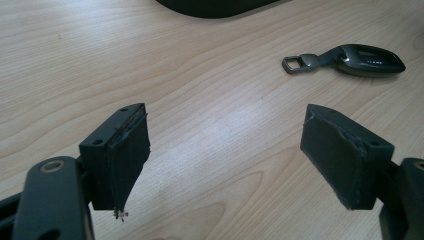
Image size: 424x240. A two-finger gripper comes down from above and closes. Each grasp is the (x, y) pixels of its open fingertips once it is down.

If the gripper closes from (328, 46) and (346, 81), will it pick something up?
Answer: Yes

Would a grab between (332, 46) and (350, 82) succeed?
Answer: Yes

